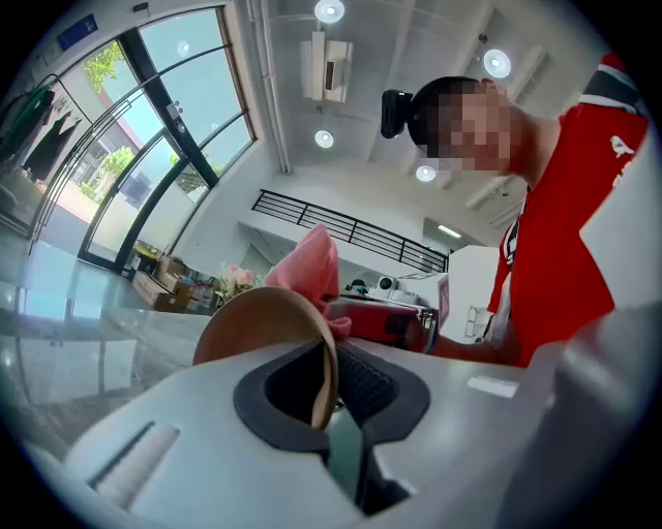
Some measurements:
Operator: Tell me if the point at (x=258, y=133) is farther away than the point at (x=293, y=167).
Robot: Nope
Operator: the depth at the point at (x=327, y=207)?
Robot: 14.4 feet
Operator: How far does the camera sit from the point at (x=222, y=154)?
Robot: 9.4 feet
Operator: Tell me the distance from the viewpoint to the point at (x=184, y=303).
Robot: 7.2 feet
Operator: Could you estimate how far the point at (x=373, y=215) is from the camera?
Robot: 14.5 feet
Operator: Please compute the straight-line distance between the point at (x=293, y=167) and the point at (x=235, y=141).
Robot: 7.1 feet
